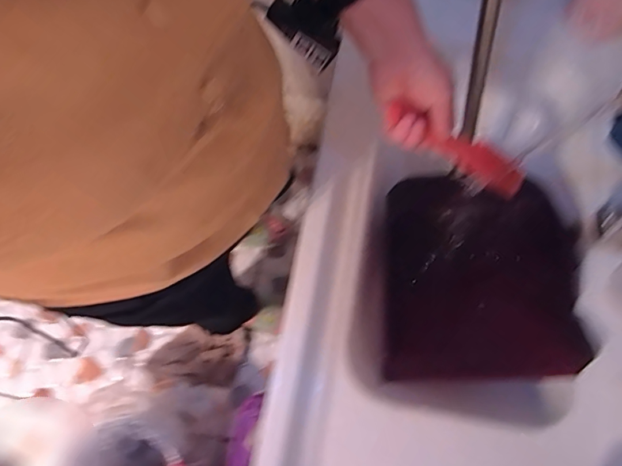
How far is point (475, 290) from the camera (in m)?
0.508
